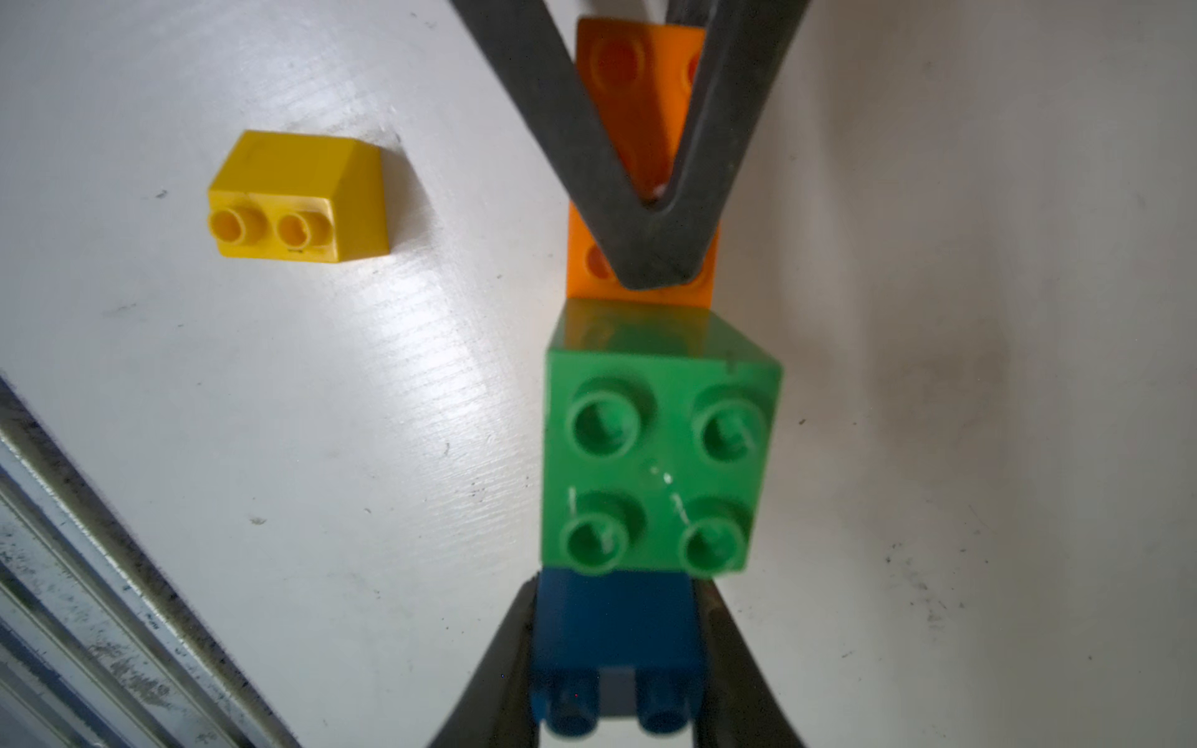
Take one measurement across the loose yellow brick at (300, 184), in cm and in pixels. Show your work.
Physical size ≈ 3.6 cm
Endpoints: (296, 261), (303, 135)
Size in pixels = √((303 − 296)² + (261 − 135)²) = 126 px
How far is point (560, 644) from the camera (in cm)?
7.3
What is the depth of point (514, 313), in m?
0.148
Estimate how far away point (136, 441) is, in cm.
15.3
